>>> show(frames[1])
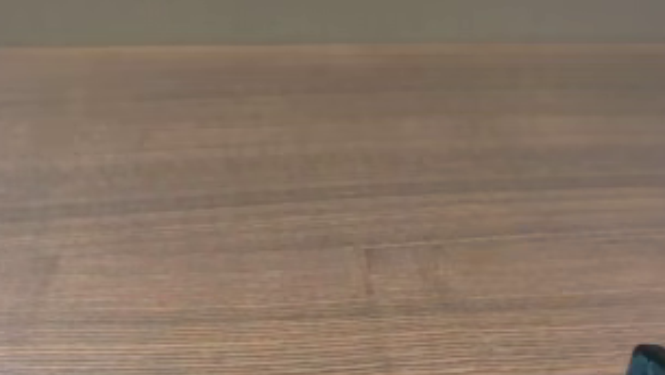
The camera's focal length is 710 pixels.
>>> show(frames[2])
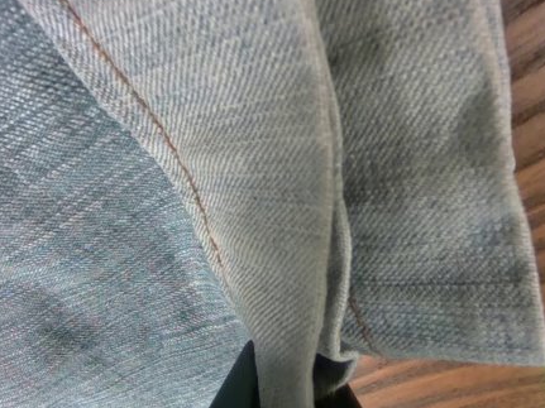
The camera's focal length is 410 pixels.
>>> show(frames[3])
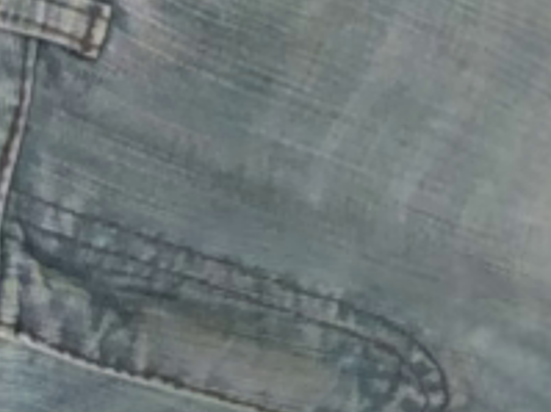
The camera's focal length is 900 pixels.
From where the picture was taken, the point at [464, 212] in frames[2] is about 6.5 centimetres away.
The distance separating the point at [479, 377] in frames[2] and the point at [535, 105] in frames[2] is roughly 7.9 centimetres.
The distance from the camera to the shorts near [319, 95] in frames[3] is 23.6 centimetres.
